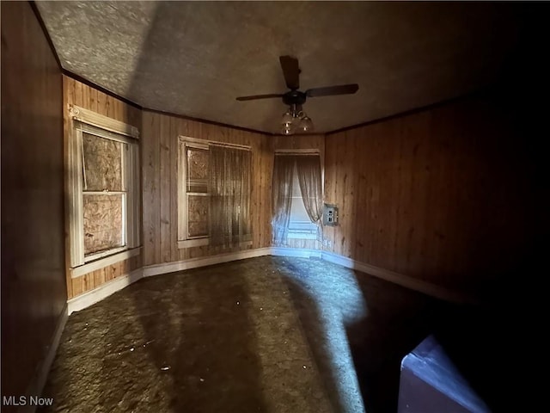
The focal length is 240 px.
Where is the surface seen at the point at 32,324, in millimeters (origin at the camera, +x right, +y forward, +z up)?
(-1477, 1456, -719)

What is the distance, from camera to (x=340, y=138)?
4.21 meters

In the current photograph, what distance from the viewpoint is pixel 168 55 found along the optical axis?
83.9 inches

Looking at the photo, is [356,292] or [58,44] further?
[356,292]

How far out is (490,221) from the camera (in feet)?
8.57

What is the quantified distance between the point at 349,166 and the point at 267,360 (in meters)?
3.23

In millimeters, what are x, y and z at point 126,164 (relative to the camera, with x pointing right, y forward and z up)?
(-1911, 3084, 537)

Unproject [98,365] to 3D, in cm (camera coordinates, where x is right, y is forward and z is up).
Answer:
(-128, 173, -115)

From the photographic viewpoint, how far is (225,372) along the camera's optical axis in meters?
1.68

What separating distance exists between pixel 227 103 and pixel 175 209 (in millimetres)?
1725

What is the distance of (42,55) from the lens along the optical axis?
68.7 inches

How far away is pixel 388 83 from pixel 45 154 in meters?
3.21

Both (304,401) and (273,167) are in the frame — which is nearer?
(304,401)

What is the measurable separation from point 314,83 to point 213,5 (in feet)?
4.38

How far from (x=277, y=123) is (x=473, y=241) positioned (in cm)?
314

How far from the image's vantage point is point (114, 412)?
137cm

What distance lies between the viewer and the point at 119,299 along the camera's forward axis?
2744mm

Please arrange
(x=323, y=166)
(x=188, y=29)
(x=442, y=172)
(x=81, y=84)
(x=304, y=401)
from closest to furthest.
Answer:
(x=304, y=401)
(x=188, y=29)
(x=81, y=84)
(x=442, y=172)
(x=323, y=166)

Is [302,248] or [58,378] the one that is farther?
[302,248]

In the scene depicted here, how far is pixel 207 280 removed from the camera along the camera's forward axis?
337 centimetres

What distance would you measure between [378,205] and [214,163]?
8.82ft

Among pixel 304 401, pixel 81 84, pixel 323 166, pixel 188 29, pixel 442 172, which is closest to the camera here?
pixel 304 401

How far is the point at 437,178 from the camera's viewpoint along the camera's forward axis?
9.96 ft
